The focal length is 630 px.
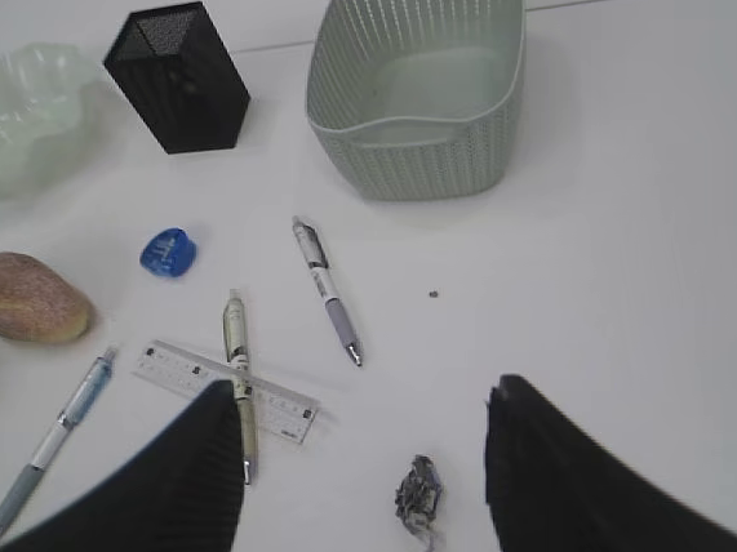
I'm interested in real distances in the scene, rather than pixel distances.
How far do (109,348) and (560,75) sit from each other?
423 mm

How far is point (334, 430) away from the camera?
0.407 meters

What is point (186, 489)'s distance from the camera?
86 mm

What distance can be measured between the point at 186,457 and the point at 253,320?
1.265 ft

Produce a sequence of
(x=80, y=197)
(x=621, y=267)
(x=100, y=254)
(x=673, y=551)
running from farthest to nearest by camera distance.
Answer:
1. (x=80, y=197)
2. (x=100, y=254)
3. (x=621, y=267)
4. (x=673, y=551)

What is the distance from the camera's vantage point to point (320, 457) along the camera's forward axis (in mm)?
400

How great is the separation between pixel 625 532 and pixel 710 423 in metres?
0.329

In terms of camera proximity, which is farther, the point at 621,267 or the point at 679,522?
the point at 621,267

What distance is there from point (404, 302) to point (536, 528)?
0.354m

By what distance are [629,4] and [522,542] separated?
56.9cm

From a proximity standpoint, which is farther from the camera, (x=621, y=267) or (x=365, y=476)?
(x=621, y=267)

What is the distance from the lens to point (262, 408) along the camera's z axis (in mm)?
413

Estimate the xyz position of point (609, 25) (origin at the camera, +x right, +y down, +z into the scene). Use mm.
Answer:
(207, -216, 545)

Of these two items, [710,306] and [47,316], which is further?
[47,316]

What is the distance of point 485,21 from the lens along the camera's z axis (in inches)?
21.63

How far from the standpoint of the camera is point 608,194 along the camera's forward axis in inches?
17.78

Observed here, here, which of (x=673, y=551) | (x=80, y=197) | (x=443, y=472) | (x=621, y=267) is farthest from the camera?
(x=80, y=197)

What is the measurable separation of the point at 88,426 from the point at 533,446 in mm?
434

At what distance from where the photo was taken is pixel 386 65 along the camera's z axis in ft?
1.925

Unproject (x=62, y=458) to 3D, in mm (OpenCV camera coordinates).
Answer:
(-213, 127, 447)

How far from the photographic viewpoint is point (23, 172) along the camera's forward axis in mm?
614

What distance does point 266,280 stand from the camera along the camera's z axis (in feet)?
1.601

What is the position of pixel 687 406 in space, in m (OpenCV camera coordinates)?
(0.179, 0.074, 0.361)
